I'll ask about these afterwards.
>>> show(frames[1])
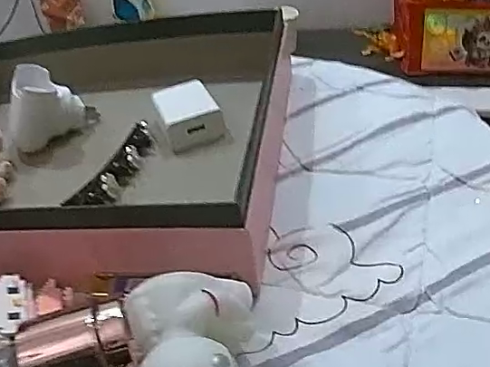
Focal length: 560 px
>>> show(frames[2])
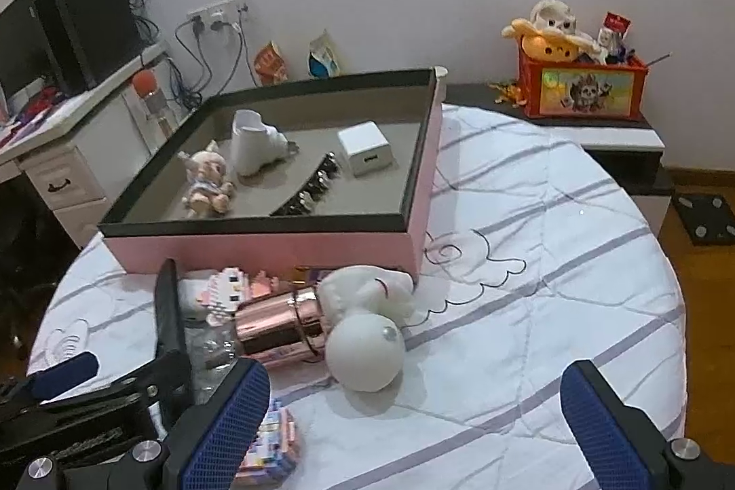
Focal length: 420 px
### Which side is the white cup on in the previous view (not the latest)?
Left.

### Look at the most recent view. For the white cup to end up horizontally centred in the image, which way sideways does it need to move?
Right.

